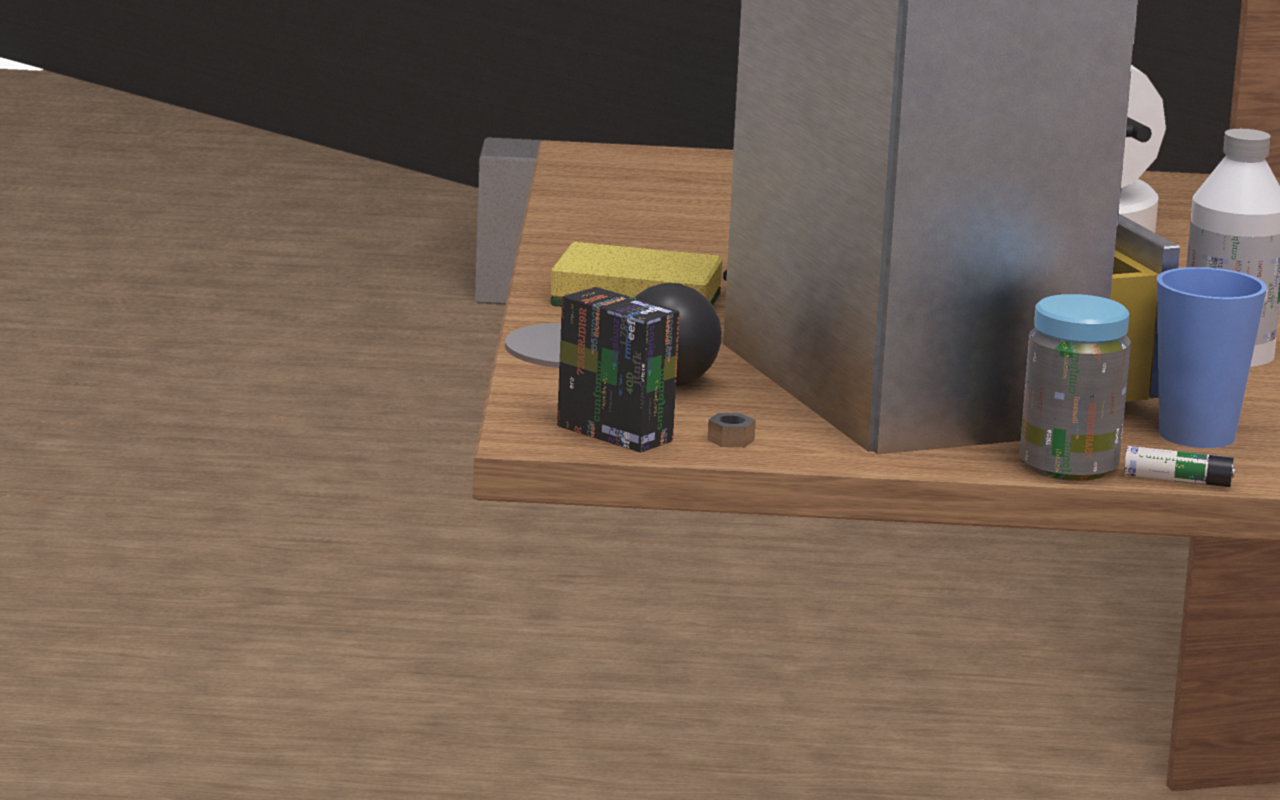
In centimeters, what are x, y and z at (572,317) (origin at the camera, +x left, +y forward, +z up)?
(4.2, 234.2, 5.1)

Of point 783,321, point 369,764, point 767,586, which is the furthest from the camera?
point 767,586

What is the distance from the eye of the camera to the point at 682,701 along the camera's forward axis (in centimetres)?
435.5

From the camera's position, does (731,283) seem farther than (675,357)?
Yes

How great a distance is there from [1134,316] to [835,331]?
7.63 inches

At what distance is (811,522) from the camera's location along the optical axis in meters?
4.941

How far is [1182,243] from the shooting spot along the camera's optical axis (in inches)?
111.73

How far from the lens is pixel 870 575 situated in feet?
15.639

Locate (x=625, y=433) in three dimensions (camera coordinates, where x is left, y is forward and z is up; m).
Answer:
(0.009, 2.333, -0.021)

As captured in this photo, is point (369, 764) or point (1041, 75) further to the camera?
point (369, 764)

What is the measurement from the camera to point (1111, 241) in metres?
2.364

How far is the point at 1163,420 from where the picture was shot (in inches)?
94.39

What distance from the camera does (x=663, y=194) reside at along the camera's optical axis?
2904mm

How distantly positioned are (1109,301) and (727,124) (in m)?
3.747

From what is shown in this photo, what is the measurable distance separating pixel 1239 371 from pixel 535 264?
22.25 inches

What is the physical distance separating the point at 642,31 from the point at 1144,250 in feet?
12.274

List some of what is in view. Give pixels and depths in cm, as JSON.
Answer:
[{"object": "sponge", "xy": [632, 270], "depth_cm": 260.7}, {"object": "jar", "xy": [1075, 387], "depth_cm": 229.2}]

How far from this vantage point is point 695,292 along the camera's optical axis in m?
2.440
